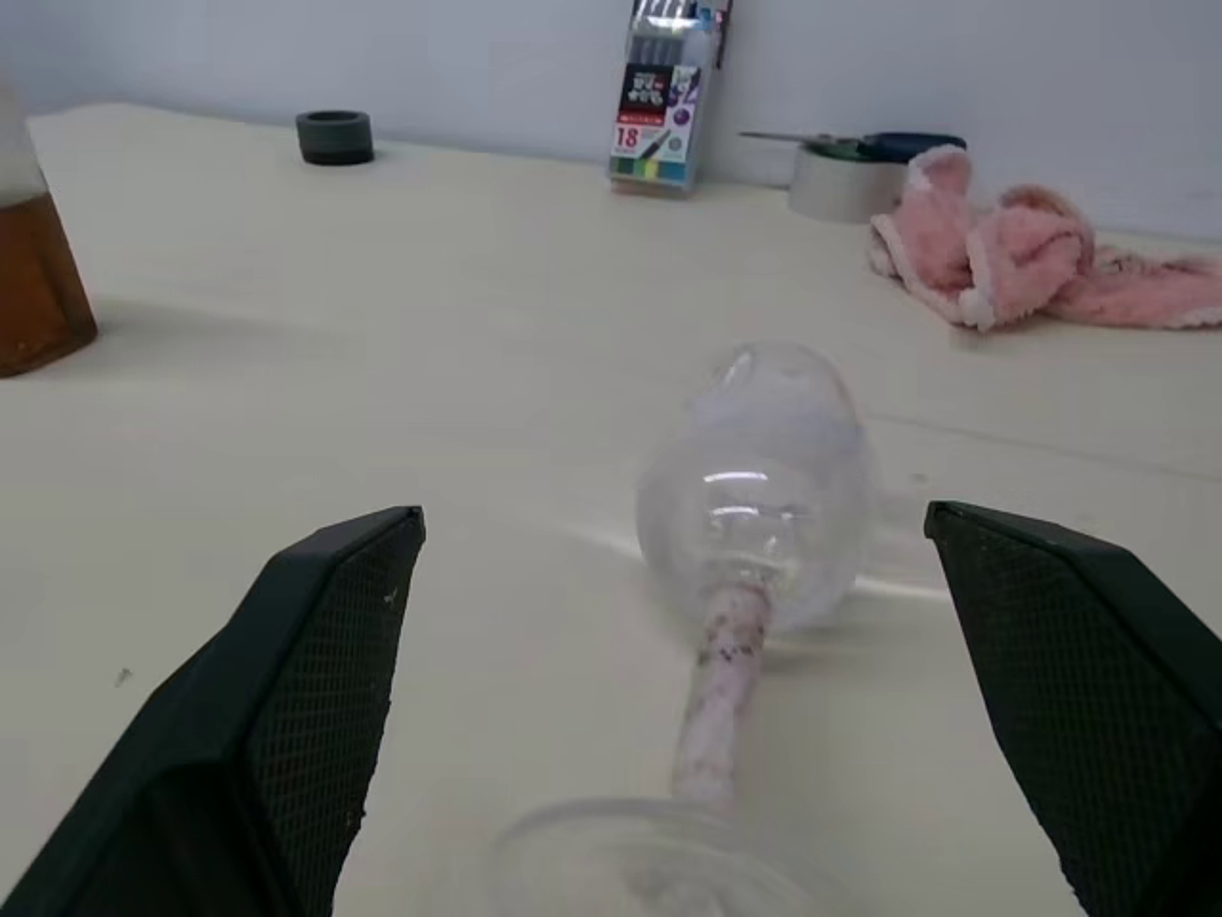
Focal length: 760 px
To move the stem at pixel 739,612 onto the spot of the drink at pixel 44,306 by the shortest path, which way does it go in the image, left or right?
Left
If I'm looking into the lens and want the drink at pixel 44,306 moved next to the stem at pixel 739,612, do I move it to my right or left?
Left
